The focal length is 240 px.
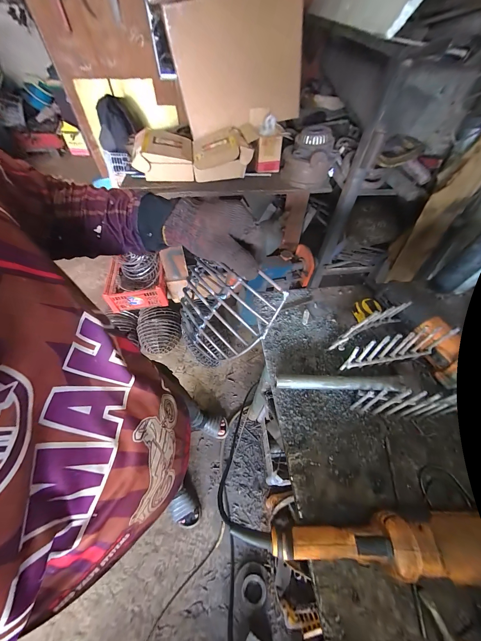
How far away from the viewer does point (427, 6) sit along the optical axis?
2.159 feet

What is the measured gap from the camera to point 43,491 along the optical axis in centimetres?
18.4

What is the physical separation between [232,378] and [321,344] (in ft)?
3.091

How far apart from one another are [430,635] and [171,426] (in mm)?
364

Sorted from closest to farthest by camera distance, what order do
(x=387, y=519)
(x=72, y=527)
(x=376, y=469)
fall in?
(x=72, y=527)
(x=387, y=519)
(x=376, y=469)

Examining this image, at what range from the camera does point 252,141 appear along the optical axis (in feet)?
3.477

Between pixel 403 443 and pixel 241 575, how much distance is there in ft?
3.085

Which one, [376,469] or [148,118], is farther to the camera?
[148,118]

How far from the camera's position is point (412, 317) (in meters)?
0.472

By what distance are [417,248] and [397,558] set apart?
1.090 metres

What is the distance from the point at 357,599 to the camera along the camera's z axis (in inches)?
11.02

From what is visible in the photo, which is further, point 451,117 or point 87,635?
point 451,117

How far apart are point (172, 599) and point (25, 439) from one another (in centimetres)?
117.0

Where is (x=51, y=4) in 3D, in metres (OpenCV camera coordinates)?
(-0.926, -1.551, 1.181)

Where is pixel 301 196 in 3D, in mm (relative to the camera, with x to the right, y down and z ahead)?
(277, -562, 1091)

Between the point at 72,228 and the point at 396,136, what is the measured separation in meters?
1.442

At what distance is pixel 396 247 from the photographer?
1.074 m

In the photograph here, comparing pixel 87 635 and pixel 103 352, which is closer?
pixel 103 352

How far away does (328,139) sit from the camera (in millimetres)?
973

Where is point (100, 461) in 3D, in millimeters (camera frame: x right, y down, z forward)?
(-128, 129, 220)

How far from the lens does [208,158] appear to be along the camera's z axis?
40.50 inches

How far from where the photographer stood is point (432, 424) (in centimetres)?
39.5

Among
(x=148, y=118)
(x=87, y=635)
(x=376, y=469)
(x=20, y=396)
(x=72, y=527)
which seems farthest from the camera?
(x=148, y=118)
